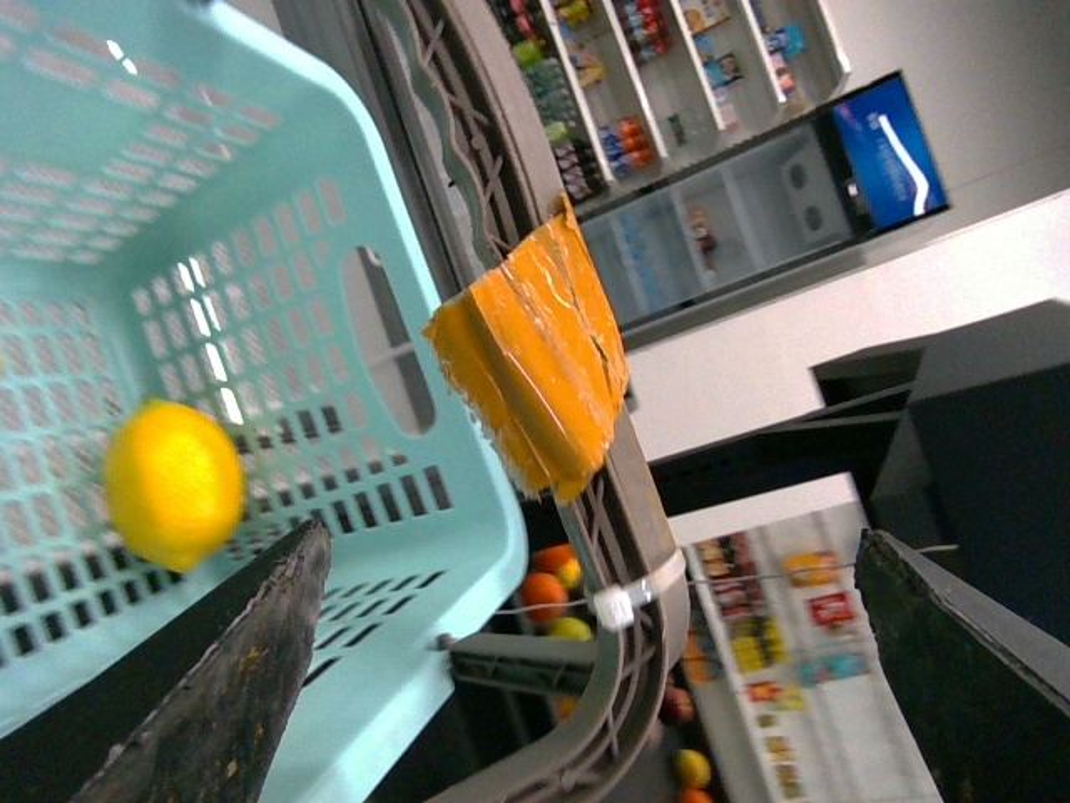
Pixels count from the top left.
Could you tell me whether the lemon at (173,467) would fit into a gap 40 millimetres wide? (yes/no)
no
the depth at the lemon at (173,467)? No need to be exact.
34 centimetres
